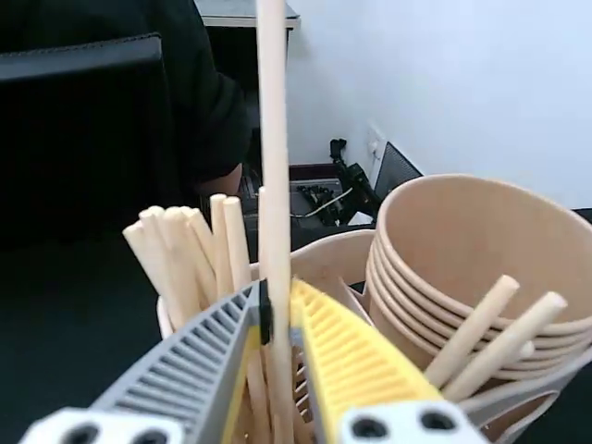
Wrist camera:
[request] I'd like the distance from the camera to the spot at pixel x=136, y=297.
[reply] 33.8 centimeters.
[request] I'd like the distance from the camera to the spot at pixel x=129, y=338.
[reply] 30.8 centimeters.
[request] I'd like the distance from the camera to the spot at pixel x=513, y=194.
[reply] 18.1 centimeters.
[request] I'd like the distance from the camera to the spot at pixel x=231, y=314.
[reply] 10.5 centimeters.
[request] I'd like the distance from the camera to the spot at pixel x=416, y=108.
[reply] 124.4 centimeters.
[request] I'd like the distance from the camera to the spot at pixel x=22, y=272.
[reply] 34.7 centimeters.
